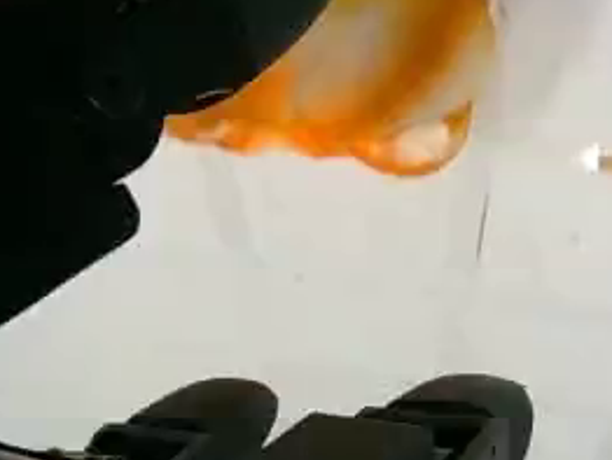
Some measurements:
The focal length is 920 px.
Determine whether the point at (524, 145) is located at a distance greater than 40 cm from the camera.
No.
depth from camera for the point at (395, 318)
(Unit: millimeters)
390
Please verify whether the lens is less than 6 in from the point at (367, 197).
No.
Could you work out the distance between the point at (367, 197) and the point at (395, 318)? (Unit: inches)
3.1
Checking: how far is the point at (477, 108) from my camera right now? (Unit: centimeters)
28.4
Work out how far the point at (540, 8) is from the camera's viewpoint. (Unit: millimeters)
250
